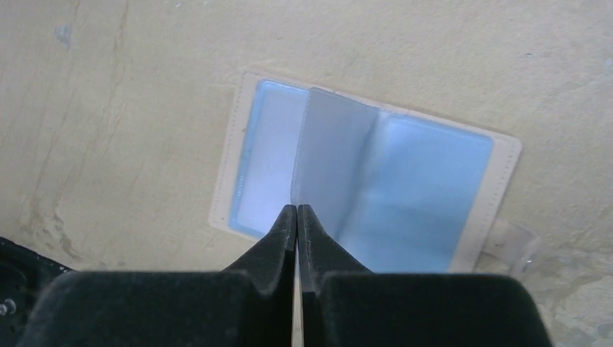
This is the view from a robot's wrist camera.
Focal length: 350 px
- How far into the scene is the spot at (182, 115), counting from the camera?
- Approximately 22.8 cm.
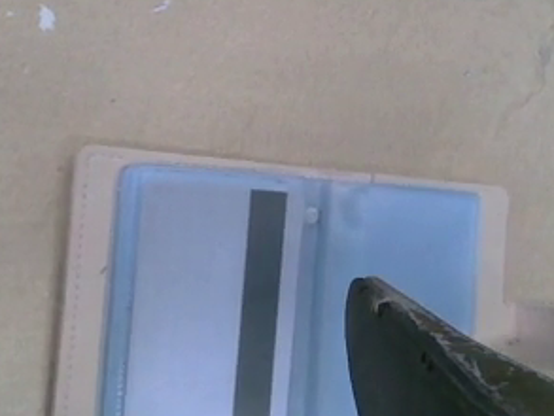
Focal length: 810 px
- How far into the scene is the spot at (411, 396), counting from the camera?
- Approximately 11.3 cm.
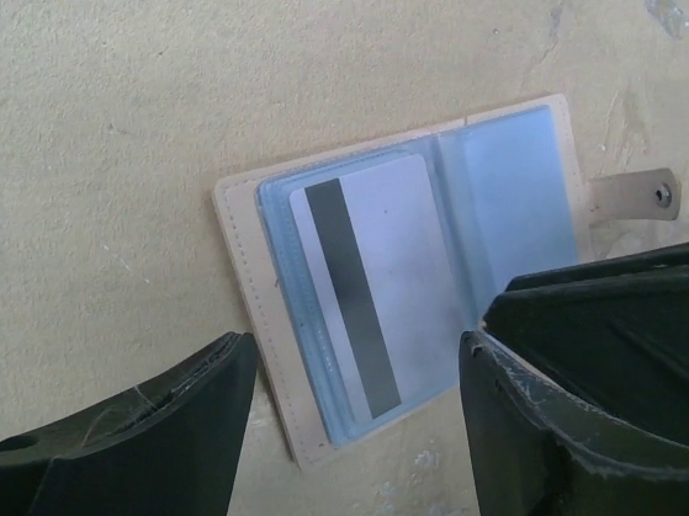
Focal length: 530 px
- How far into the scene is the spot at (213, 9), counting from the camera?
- Approximately 16.6 cm.
